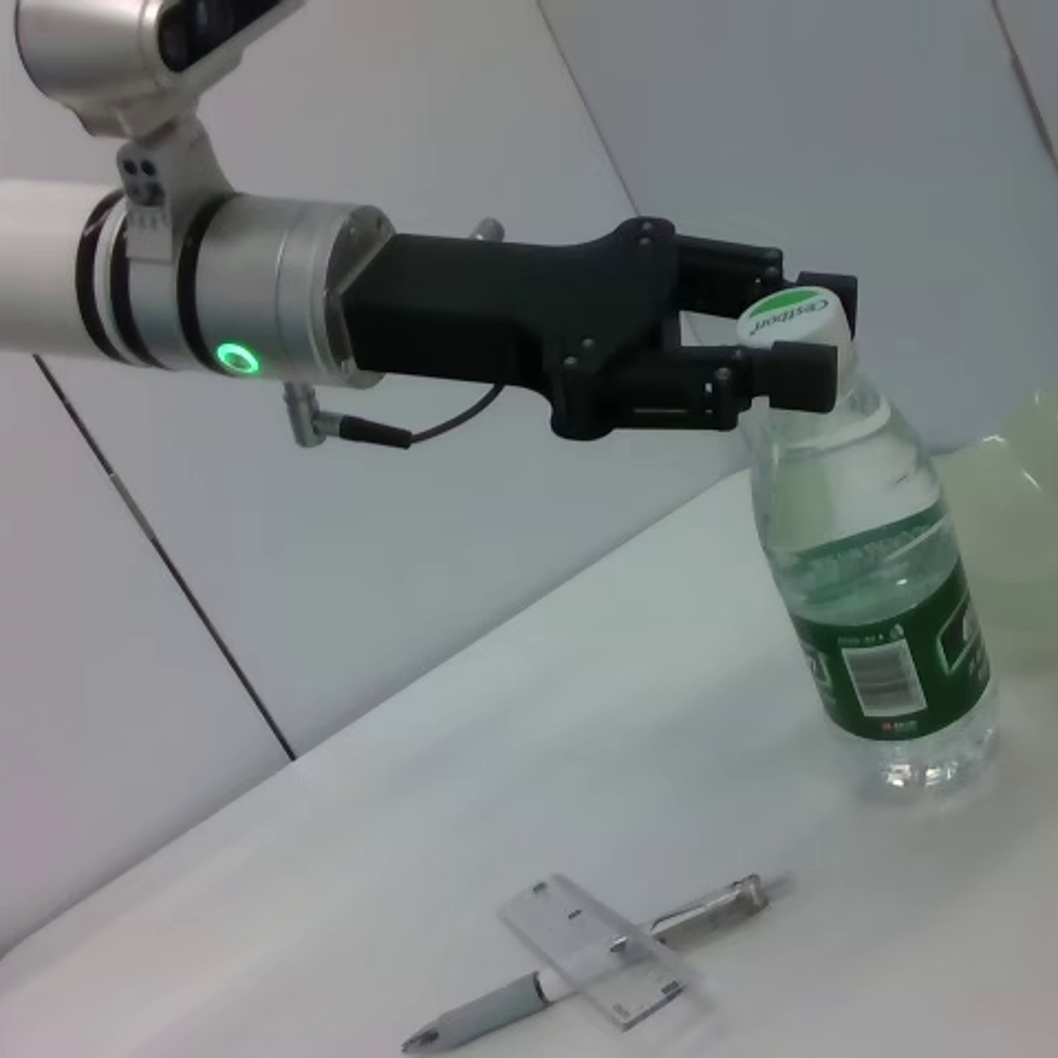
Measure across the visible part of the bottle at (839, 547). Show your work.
True size ≈ 6.2 cm
Edge pixels: (772, 570), (946, 512)
Size in the image = √((946 - 772)² + (570 - 512)²) = 183 px
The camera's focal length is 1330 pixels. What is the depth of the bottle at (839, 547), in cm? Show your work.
Distance from the camera = focal length × true size / size in the image = 1330 × 6.2 / 183 = 45.1 cm
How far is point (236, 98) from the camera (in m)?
0.833
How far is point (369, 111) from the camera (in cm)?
87.3
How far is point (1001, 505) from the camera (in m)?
0.614
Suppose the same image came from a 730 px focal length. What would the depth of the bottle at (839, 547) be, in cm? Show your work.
Distance from the camera = focal length × true size / size in the image = 730 × 6.2 / 183 = 24.7 cm
